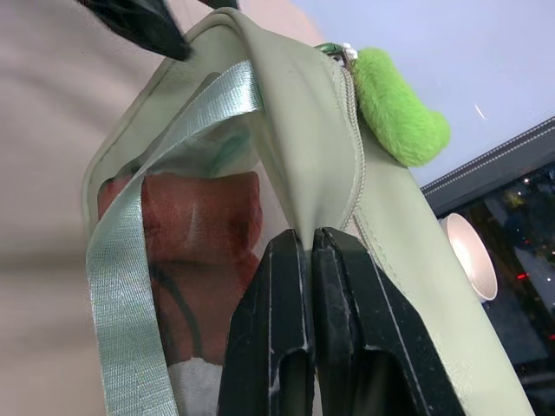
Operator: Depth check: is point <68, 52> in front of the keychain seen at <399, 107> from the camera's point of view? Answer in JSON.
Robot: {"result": false}
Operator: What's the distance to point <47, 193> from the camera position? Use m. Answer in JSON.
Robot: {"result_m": 0.191}
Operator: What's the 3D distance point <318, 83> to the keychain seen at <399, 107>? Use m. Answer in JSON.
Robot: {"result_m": 0.052}
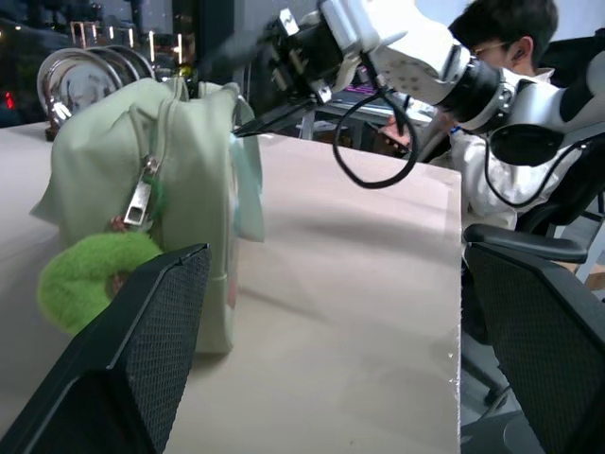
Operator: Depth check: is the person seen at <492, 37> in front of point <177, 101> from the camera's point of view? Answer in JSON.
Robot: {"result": false}
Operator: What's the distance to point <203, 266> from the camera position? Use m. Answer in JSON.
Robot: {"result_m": 0.099}
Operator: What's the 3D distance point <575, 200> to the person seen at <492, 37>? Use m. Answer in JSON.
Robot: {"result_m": 0.438}
